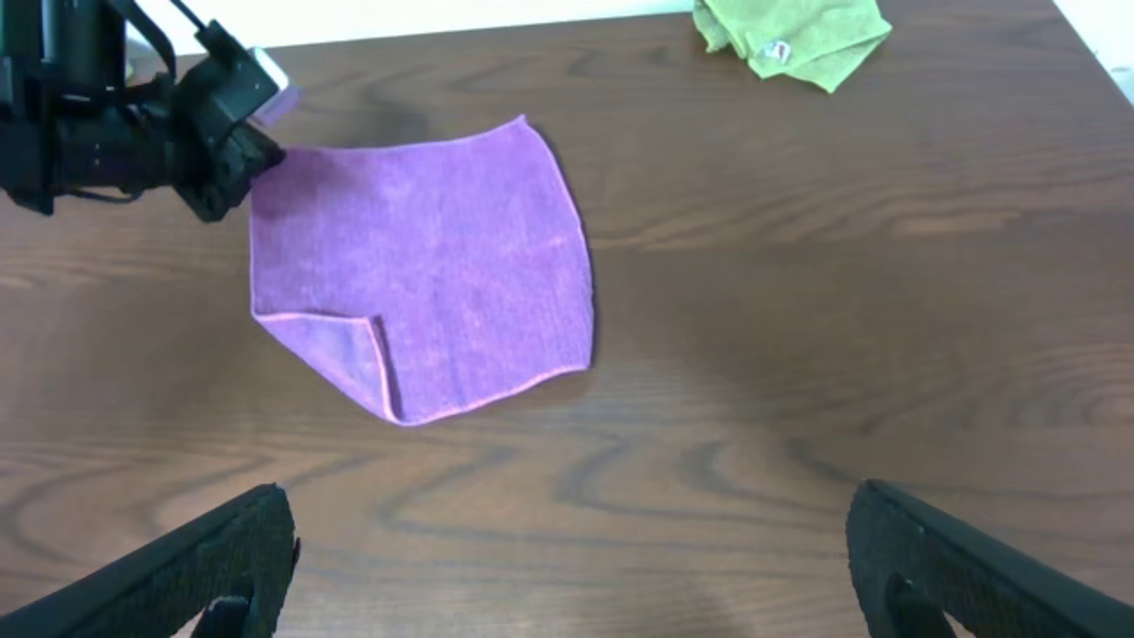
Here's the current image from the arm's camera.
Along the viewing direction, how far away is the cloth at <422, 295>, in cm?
Approximately 51.5cm.
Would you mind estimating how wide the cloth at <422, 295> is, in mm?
Close to 311mm.
